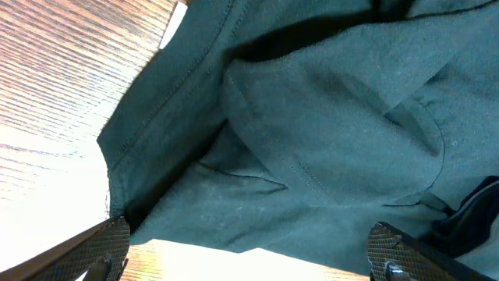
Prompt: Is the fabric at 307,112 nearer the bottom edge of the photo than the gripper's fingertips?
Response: No

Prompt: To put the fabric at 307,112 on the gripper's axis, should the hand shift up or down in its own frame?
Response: up

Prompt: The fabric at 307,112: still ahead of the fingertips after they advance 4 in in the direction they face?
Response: No

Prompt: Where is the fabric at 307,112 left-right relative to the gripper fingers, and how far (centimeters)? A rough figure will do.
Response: right: 3

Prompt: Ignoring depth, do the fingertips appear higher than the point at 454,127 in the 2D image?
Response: No

